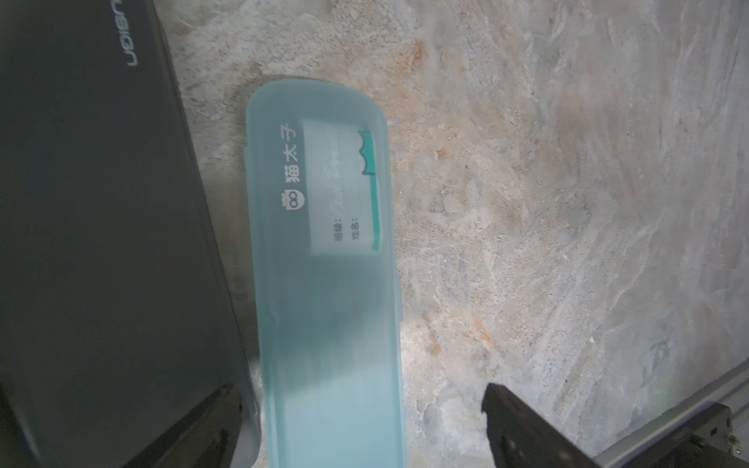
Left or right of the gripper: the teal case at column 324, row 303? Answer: Left!
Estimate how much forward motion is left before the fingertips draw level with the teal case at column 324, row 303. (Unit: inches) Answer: Still 1.7 inches.
